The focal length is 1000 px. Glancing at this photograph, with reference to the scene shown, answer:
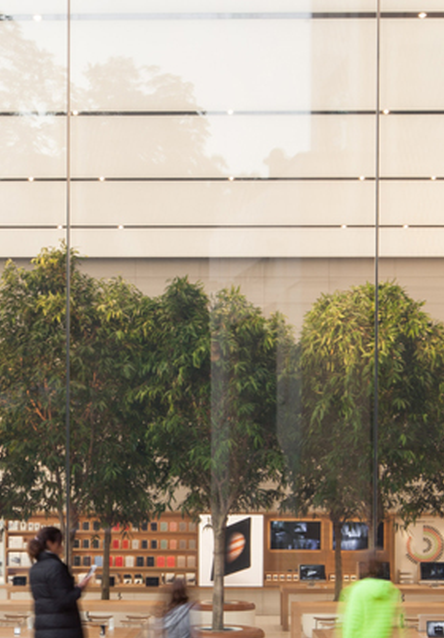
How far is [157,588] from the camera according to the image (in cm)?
933

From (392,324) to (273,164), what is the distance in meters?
1.97

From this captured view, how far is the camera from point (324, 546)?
9.45m

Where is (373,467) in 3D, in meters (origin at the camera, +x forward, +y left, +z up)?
(9.67, -1.48, -1.45)

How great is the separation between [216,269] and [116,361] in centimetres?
130

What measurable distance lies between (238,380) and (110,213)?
6.62ft

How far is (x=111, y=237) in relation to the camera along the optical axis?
9606 mm

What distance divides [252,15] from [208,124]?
115cm

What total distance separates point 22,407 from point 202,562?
88.8 inches

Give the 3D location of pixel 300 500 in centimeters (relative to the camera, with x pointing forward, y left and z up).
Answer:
(949, -75, -174)

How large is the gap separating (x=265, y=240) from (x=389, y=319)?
1479 millimetres

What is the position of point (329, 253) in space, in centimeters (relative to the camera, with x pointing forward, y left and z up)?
(963, -104, 64)

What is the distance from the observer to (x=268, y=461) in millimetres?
9555

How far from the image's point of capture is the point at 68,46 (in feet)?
31.5

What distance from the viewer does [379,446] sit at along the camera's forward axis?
9.70m

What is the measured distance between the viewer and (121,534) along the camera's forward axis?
943 cm

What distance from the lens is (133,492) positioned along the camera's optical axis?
9.44m

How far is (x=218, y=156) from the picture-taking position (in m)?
9.59
